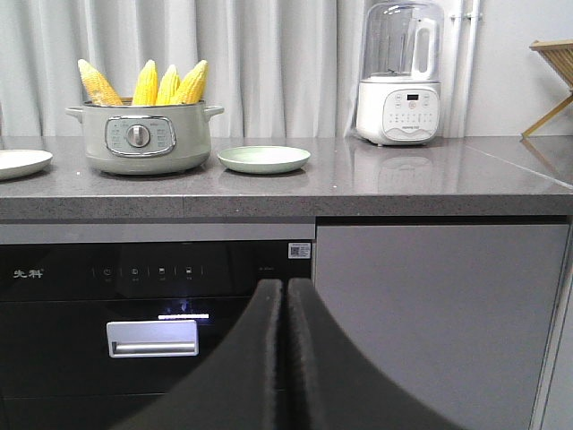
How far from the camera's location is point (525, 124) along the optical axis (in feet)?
4.49

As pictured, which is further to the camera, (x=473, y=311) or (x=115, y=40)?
(x=115, y=40)

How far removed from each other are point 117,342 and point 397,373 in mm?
535

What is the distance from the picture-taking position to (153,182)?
2.659ft

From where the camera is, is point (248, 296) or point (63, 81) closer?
point (248, 296)

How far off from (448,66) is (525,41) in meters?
0.23

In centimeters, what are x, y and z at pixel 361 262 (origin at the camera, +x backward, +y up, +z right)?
(-79.6, -11.1, 13.2)

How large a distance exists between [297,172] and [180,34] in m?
0.62

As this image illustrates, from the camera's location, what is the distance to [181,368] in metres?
0.85

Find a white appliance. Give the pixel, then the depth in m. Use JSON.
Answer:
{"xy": [400, 75], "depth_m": 1.173}

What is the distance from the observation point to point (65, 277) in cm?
78.1

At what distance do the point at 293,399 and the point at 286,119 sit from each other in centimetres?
128.5

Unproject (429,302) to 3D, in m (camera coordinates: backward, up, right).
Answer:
(-0.825, -0.187, 0.262)

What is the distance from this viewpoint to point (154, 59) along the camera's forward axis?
1.27 meters

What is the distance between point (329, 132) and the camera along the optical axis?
134.7cm

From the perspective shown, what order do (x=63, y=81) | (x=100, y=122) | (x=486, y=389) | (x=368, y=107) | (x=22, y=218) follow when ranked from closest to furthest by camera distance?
1. (x=22, y=218)
2. (x=100, y=122)
3. (x=486, y=389)
4. (x=368, y=107)
5. (x=63, y=81)

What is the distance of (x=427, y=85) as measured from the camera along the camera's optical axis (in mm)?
1126

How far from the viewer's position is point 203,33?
125.7 centimetres
